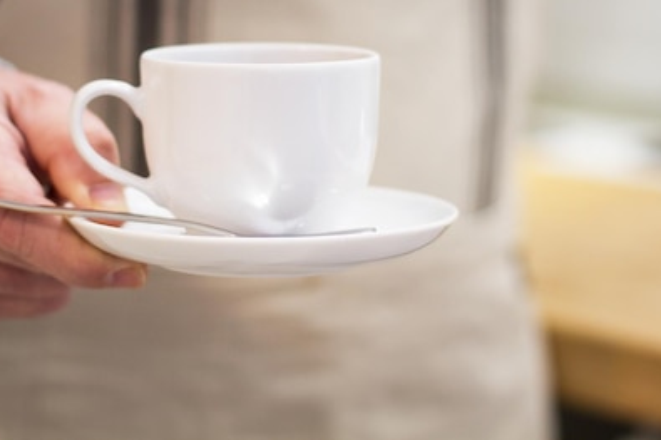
the white saucer at <278, 251> distance from viewpoint - 0.62 m
camera-to-point at <268, 323> distance - 0.94 m
the white ceramic cup at <248, 133> distance to camera - 0.66 m
farther of the cup rim at <258, 54> and the point at <496, 30> - The point at <496, 30>
